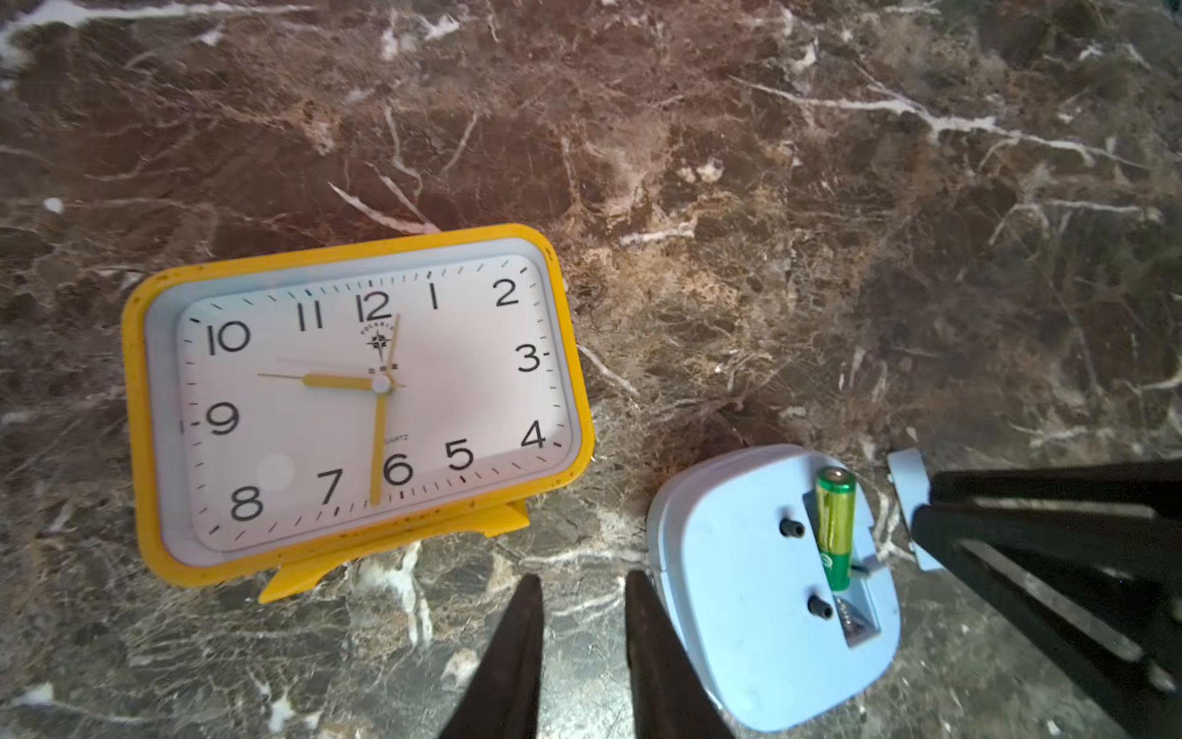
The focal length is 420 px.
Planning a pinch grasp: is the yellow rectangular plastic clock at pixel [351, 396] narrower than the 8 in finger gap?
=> yes
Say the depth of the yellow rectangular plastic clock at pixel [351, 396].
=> approx. 15.4 cm
